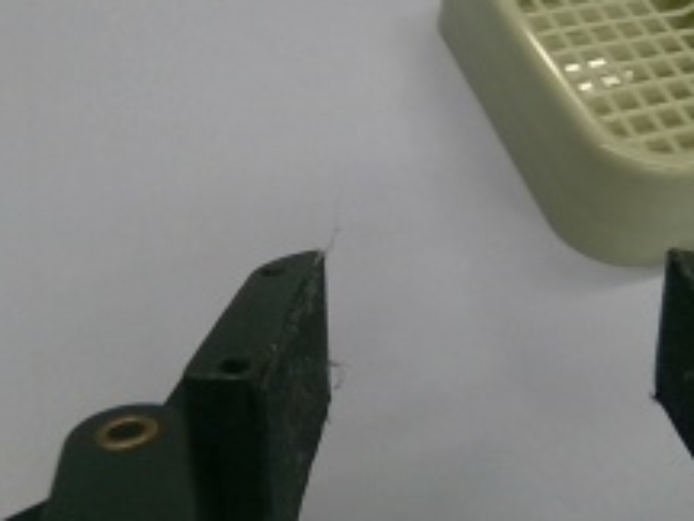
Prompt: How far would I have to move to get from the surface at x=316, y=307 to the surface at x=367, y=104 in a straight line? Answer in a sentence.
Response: The vector from the surface at x=316, y=307 to the surface at x=367, y=104 has a length of 127 mm.

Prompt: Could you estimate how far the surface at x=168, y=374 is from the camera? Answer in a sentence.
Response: From the viewpoint of this photo, the surface at x=168, y=374 is 158 mm away.

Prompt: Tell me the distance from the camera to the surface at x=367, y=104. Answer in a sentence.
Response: The estimated depth of the surface at x=367, y=104 from the camera is 212 mm.

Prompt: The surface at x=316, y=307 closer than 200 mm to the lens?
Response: Yep.

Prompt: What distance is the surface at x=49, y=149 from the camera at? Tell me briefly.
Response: The surface at x=49, y=149 is at a depth of 202 mm.

